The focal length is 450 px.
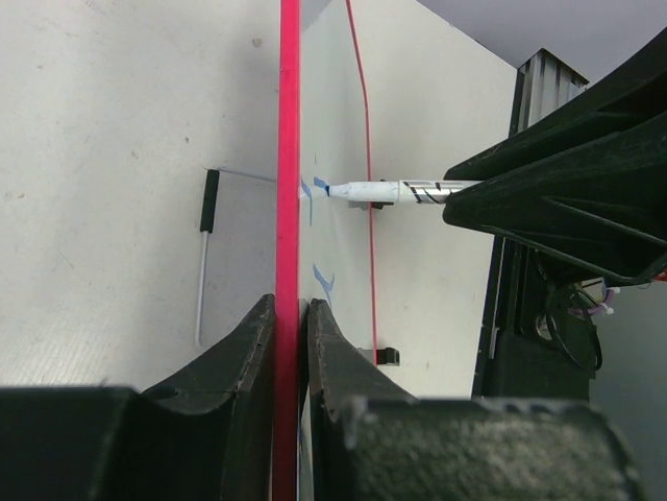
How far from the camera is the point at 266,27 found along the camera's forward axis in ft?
1.456

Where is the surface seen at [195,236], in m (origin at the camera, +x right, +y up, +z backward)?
(-0.112, 0.011, -0.361)

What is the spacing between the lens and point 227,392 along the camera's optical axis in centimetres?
7.1

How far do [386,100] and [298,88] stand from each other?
14.58 inches

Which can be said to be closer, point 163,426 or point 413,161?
point 163,426

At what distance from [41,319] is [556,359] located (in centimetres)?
49.6

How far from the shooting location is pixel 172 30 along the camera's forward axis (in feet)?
1.302

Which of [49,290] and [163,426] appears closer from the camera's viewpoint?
[163,426]

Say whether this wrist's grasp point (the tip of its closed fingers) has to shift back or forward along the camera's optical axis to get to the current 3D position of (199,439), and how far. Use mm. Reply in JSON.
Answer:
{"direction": "back", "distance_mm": 103}

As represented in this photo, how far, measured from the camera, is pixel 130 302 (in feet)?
1.072

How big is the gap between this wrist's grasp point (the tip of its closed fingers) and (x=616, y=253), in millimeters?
134

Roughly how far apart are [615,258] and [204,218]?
28.6 centimetres

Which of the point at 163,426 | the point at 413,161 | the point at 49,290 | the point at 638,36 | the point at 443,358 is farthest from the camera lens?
the point at 638,36

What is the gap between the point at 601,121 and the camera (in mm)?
168

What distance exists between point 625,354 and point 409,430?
653mm

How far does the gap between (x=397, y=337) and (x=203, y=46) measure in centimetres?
32.2

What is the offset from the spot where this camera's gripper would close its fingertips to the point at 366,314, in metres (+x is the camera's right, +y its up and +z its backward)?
(0.042, -0.039, -0.260)

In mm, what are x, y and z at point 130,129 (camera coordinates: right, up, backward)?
(-165, 98, -358)

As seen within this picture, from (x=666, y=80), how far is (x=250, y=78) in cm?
34.2

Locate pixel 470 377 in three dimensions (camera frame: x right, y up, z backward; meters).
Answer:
(0.135, -0.126, -0.452)

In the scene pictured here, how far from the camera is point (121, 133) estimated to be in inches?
13.94

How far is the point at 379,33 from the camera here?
0.511m

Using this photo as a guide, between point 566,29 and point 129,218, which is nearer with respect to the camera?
point 129,218

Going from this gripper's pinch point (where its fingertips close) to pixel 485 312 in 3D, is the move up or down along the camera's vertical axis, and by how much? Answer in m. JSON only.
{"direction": "down", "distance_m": 0.047}

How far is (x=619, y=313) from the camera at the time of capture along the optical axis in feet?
1.902

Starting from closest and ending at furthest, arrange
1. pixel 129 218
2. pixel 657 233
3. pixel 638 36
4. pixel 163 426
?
pixel 163 426, pixel 657 233, pixel 129 218, pixel 638 36

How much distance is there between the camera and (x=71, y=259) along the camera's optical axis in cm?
31.6
